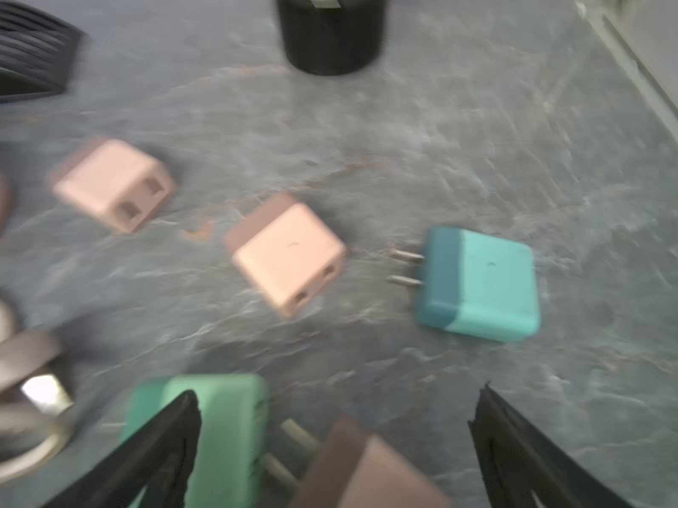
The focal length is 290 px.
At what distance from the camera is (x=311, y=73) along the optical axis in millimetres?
233

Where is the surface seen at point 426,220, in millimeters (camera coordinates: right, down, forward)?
(53, -19, 173)

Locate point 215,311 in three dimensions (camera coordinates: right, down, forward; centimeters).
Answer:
(-6.5, 2.8, 14.9)

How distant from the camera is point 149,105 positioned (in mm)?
227

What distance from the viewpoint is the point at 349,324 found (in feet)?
0.477

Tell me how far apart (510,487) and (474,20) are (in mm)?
341

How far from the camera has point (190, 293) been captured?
0.154m

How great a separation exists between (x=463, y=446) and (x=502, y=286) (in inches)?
2.57

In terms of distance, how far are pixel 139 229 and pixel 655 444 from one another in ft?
0.900

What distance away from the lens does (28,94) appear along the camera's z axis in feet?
0.706

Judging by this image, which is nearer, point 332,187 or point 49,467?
point 49,467

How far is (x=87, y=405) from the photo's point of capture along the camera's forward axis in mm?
129

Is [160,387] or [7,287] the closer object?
[160,387]

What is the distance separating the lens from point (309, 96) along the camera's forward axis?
0.743 feet

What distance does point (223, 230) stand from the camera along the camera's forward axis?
0.172 m

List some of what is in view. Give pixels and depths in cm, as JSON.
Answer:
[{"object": "green plug", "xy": [226, 435], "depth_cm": 10.4}, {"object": "pink plug", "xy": [289, 255], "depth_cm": 13.5}, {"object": "brownish-pink plug", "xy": [366, 470], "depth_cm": 9.8}, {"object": "teal plug", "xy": [481, 286], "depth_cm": 12.8}]

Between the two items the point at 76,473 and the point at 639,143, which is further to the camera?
the point at 639,143

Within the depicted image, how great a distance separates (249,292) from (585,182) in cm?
21.7
